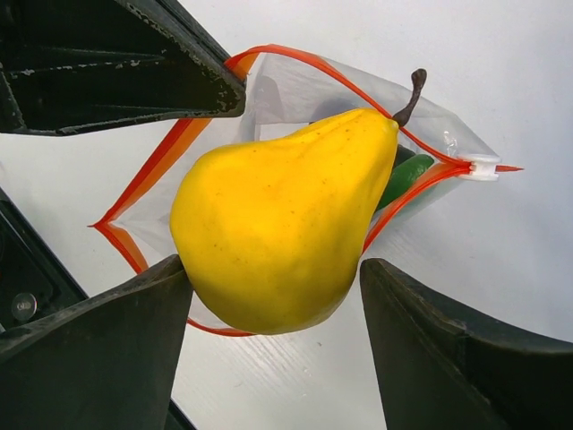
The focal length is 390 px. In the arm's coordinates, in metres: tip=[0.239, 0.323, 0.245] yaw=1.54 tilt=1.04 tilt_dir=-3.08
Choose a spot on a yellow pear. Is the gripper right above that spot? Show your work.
Yellow pear: pixel (277, 197)
Going straight down, the gripper lands at: (275, 260)
Error right in the image ≈ 0.006 m
Error up in the image ≈ 0.017 m
Image right, in the arm's axes = (cos(yaw), sin(yaw)) = (cos(1.54), sin(1.54)) = (0.031, 1.000)
Image up, in the arm's axes = (-sin(yaw), cos(yaw)) = (-1.000, 0.031)
Move = error right · image right + error up · image up = 0.006 · (0.031, 1.000) + 0.017 · (-1.000, 0.031) = (-0.017, 0.007) m
New position = tip + move = (0.239, 0.323) + (-0.017, 0.007) = (0.222, 0.330) m
Length of the move = √((-0.017)² + 0.007²) = 0.018 m
Lined up (within 0.02 m)? 0.018 < 0.02, so yes
